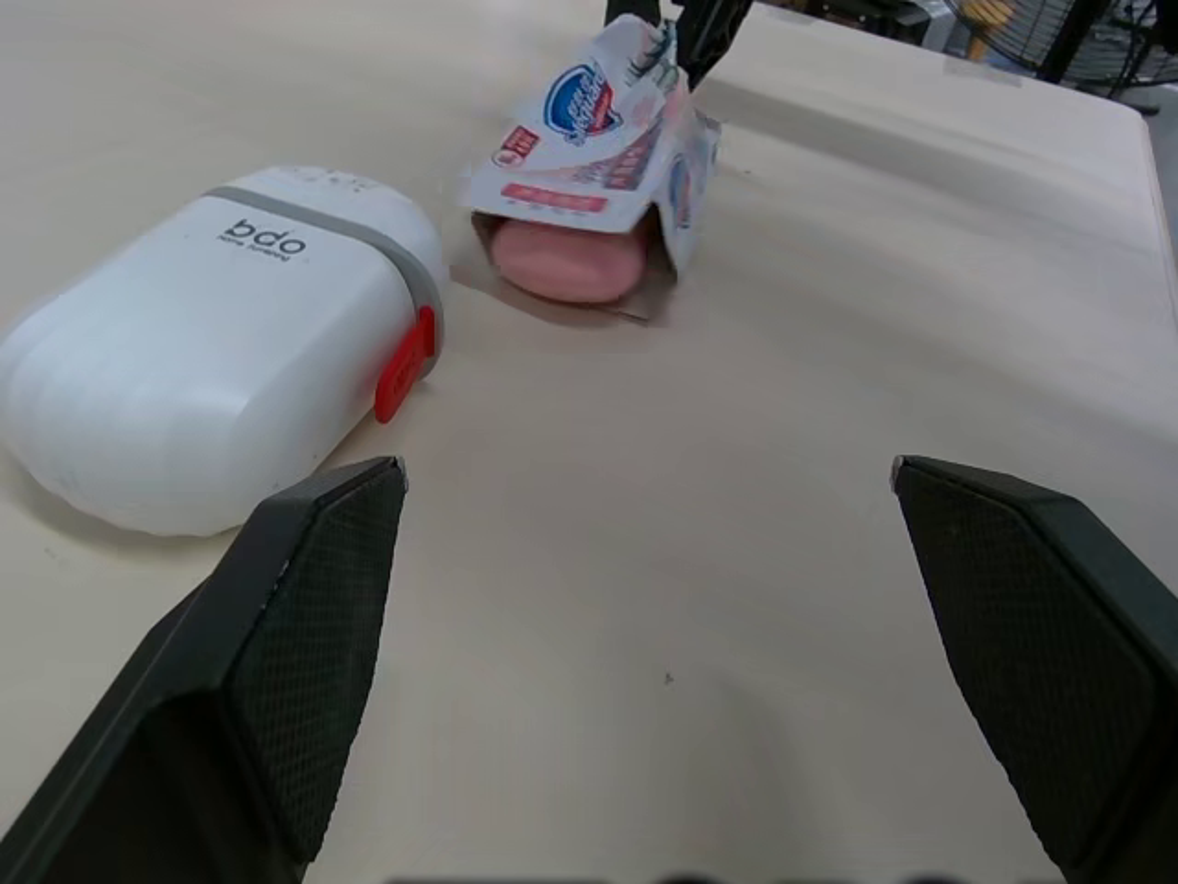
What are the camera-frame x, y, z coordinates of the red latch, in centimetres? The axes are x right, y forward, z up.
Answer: (-4.3, 17.7, 2.1)
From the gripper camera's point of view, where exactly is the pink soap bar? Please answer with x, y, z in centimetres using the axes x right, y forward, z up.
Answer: (-1.1, 22.4, 5.3)
